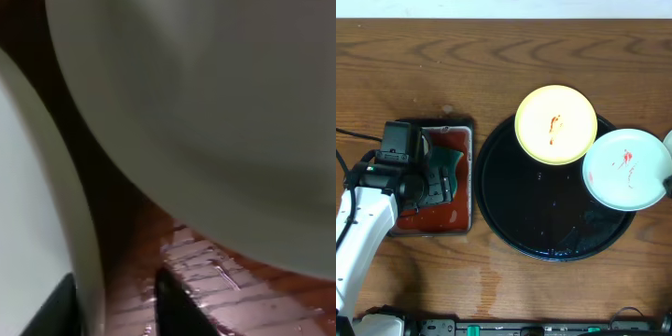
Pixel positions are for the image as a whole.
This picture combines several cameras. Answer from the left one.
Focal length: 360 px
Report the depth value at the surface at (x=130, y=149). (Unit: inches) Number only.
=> 4.6
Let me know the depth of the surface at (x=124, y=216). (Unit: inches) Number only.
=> 5.2
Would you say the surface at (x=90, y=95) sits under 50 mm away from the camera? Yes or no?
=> no
